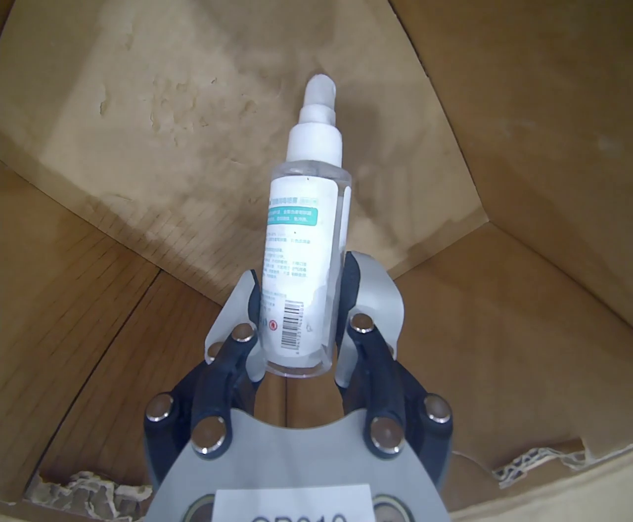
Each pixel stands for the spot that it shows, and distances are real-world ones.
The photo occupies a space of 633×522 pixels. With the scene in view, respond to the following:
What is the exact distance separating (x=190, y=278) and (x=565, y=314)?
25.4 centimetres

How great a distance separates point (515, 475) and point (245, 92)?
23.6 cm

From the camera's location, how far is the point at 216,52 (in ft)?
0.381

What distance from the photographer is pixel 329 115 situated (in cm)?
10.3

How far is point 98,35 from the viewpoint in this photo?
0.107 metres

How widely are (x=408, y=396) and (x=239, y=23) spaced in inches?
6.88

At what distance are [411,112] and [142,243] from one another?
0.674ft

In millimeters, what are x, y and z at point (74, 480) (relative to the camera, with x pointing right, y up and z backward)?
(-100, -94, -91)

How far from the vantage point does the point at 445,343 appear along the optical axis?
165mm

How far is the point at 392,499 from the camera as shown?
0.156 feet

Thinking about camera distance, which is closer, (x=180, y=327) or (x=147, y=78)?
(x=147, y=78)

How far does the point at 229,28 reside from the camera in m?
0.111

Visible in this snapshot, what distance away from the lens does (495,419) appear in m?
0.122

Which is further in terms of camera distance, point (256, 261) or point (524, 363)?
point (256, 261)

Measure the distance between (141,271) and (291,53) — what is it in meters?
0.177

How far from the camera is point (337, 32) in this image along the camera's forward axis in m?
0.114

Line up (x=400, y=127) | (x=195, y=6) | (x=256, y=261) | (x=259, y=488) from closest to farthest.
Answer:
(x=259, y=488) → (x=195, y=6) → (x=400, y=127) → (x=256, y=261)

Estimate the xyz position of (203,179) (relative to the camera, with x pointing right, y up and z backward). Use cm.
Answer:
(-6.8, 5.2, -15.4)

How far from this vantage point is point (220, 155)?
147mm

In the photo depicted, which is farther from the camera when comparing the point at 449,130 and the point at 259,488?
the point at 449,130

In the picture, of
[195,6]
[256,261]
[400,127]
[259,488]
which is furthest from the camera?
[256,261]

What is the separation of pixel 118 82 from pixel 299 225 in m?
0.131

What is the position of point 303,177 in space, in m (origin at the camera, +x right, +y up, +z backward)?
(-0.003, 0.032, -0.094)
